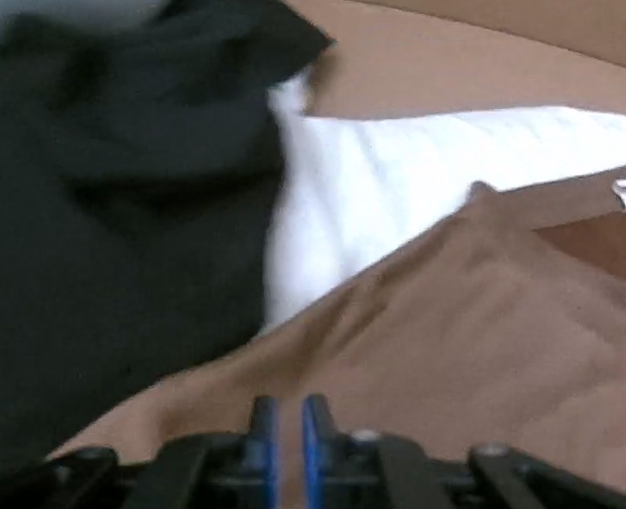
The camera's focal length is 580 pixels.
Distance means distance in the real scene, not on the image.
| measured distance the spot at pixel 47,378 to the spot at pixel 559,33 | 17in. |
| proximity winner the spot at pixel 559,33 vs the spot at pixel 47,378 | The spot at pixel 47,378. |
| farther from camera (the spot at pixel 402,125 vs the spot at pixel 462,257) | The spot at pixel 402,125. |
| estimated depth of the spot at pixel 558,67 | 16in. |
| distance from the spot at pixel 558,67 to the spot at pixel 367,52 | 6in. |
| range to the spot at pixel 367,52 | 15in. |
